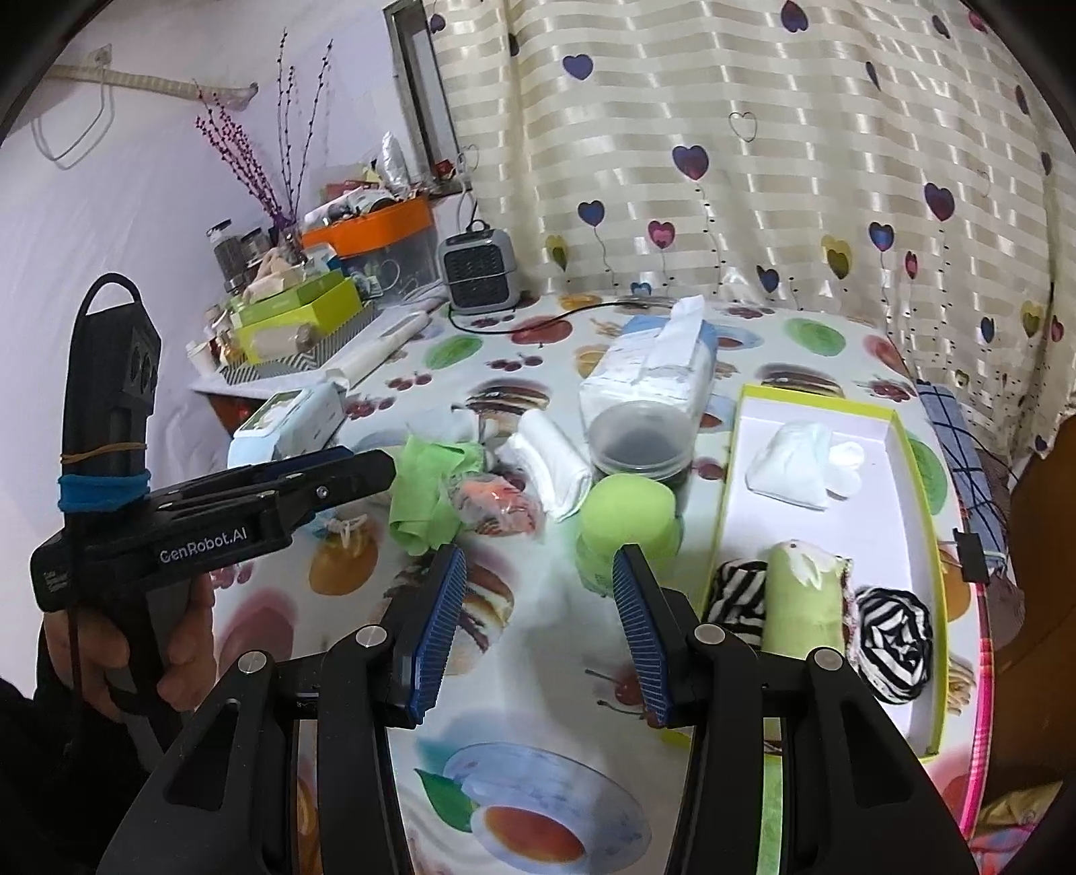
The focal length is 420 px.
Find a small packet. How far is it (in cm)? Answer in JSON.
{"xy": [487, 503], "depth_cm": 26.3}
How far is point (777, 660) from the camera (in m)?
0.07
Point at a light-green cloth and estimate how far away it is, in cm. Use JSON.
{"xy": [424, 521], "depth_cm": 27.9}
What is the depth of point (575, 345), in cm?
49.7
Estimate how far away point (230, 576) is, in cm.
29.7
